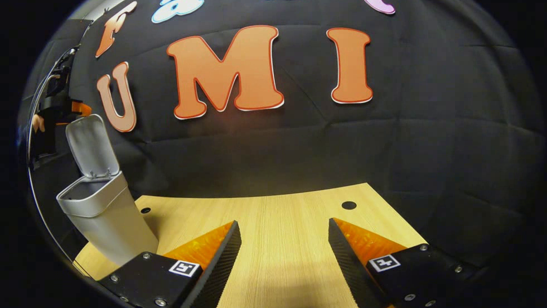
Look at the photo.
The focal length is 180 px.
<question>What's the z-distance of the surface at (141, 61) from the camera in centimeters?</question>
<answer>44.0 centimeters</answer>
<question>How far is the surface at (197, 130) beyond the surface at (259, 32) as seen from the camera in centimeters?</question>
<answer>13.1 centimeters</answer>
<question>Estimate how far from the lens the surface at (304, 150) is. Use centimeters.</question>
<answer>60.6 centimeters</answer>
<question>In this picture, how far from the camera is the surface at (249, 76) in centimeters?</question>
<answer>48.9 centimeters</answer>
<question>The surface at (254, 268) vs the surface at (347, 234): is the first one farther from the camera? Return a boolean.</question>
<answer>true</answer>
